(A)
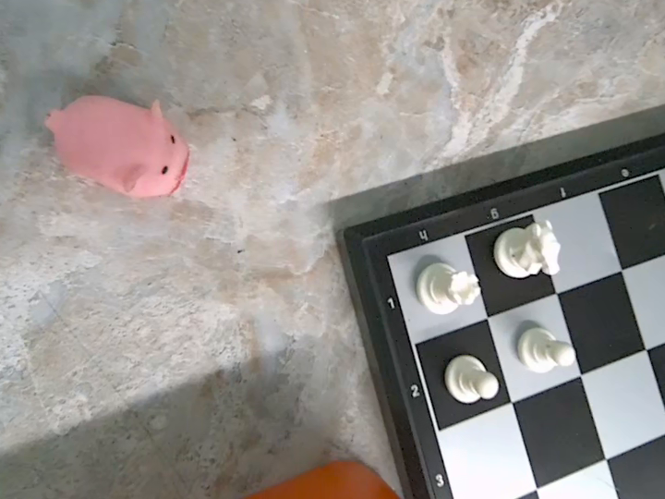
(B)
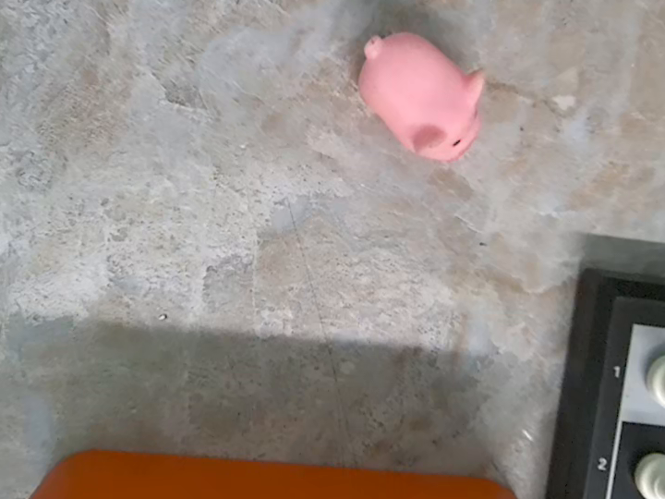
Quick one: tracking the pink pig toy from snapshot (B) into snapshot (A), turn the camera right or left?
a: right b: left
b
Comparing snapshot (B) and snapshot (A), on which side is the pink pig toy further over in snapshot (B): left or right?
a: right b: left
a
